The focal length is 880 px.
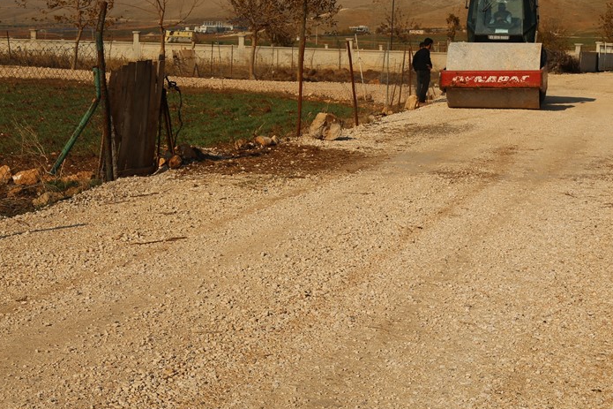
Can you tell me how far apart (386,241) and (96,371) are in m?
3.97

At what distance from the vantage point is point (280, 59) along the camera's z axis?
49.4 metres

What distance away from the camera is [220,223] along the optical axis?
9.50 metres

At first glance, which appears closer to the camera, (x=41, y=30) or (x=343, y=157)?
(x=343, y=157)

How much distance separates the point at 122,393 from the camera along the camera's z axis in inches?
209

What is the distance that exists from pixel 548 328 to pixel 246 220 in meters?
4.14

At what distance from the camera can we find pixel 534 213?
10225 mm

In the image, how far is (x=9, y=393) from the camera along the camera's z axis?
528cm

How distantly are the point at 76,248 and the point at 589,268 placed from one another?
4.80 meters

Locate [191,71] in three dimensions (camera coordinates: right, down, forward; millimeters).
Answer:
(-5542, -6420, 43085)

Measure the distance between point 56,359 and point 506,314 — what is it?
333cm

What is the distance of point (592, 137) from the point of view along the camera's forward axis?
1723cm

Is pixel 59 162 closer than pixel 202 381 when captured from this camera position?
No

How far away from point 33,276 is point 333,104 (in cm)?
2095

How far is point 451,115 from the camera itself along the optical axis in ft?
67.5

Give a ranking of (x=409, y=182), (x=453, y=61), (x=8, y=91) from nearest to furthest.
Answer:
1. (x=409, y=182)
2. (x=453, y=61)
3. (x=8, y=91)

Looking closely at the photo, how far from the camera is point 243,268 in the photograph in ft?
25.9

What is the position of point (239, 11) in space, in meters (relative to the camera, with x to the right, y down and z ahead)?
(-3.46, -10.02, 45.95)

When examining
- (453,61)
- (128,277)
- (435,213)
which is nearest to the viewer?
(128,277)

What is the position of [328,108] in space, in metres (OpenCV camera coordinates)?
(0.67, -2.89, 26.35)

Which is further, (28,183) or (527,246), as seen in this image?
(28,183)

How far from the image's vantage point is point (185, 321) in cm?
655

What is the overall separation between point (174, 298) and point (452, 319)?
2212 millimetres
